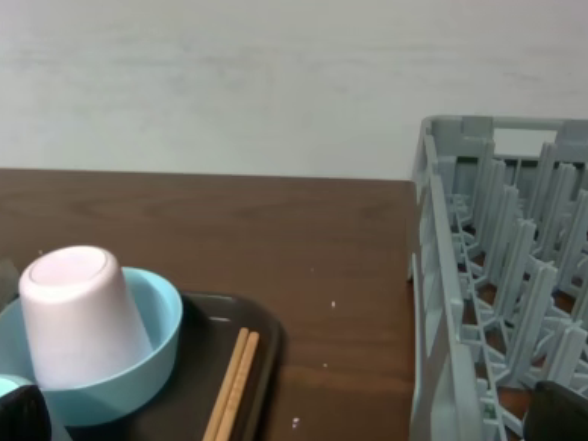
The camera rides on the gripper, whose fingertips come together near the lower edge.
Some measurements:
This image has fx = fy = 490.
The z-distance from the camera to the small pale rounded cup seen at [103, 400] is 28.2cm.
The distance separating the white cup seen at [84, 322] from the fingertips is 21.0cm.
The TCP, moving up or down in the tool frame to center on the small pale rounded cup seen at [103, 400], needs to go 12.7cm down.
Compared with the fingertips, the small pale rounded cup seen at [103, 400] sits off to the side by 10.0cm to the left.
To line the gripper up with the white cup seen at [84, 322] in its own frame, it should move 10.9cm to the left and 8.2cm down.
